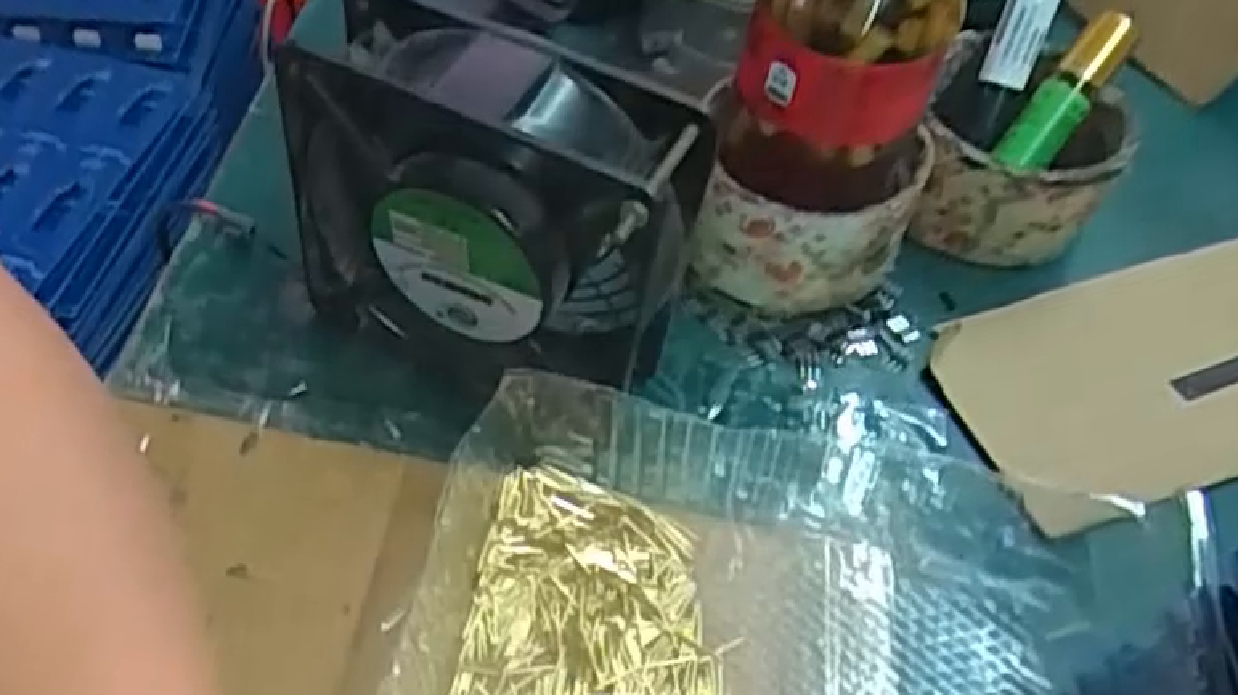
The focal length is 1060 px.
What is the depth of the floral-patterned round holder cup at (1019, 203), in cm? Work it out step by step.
Opposite edges: (987, 37), (909, 239)
Actual size ≈ 8.2 cm
Size in the image = √((987 − 909)² + (239 − 37)²) = 217 px
Depth = focal length × actual size / size in the image = 1060 × 8.2 / 217 = 40.1 cm
